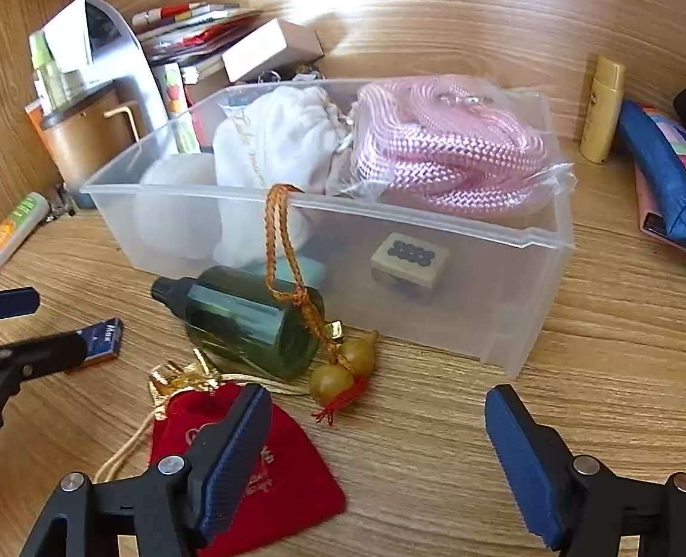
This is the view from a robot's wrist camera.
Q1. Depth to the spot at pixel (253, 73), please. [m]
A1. ~0.309 m.

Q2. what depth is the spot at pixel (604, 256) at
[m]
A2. ~0.192 m.

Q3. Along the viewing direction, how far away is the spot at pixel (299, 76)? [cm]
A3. ~31.7 cm.

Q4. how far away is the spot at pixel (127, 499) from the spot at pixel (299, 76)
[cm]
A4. ~35.3 cm.

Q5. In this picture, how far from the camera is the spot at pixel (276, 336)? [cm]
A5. ~14.0 cm.

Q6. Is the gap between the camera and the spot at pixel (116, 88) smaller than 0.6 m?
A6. Yes.

